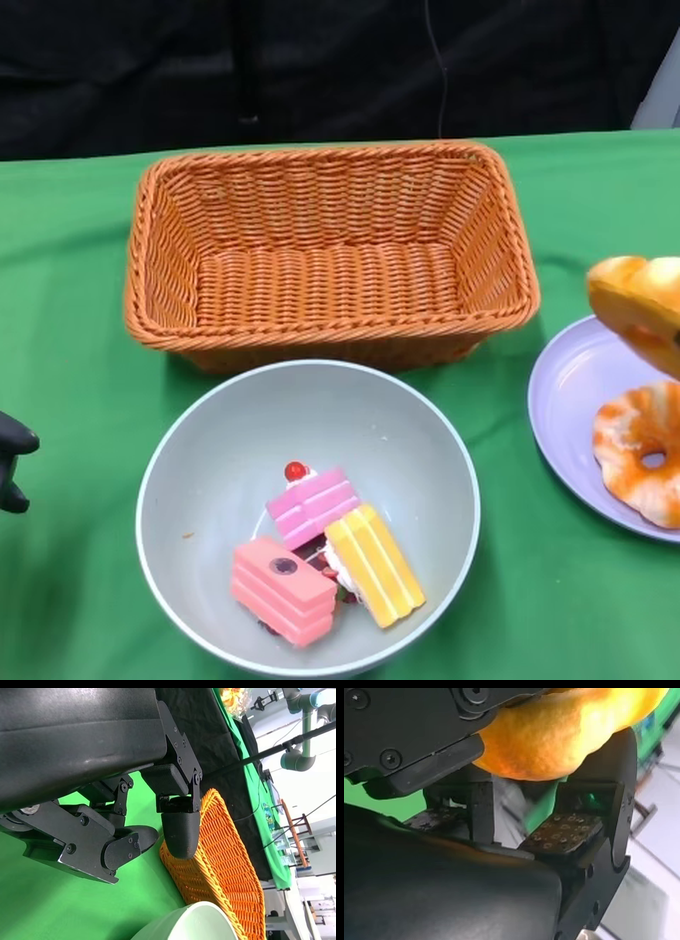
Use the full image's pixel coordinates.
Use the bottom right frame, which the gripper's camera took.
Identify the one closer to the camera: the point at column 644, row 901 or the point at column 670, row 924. the point at column 644, row 901
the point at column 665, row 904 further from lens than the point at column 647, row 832 no
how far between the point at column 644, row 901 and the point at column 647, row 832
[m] 0.8 m
